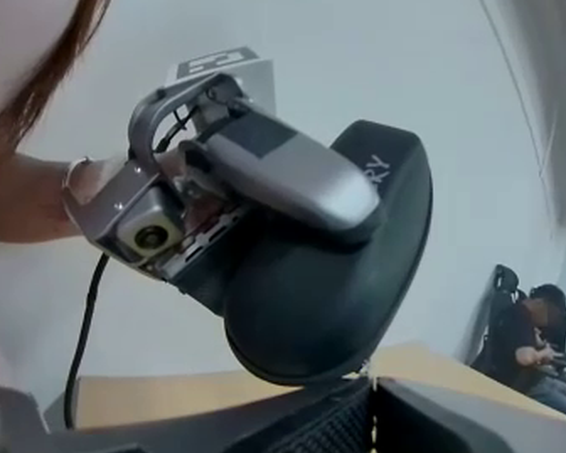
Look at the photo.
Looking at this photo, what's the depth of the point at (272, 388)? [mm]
462 millimeters
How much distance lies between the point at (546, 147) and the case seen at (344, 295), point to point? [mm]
2639 millimeters
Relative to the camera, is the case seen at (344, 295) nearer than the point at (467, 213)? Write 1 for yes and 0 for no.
1
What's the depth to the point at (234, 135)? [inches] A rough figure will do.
4 inches
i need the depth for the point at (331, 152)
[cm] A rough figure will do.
9 centimeters
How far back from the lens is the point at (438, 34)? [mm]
589 millimeters
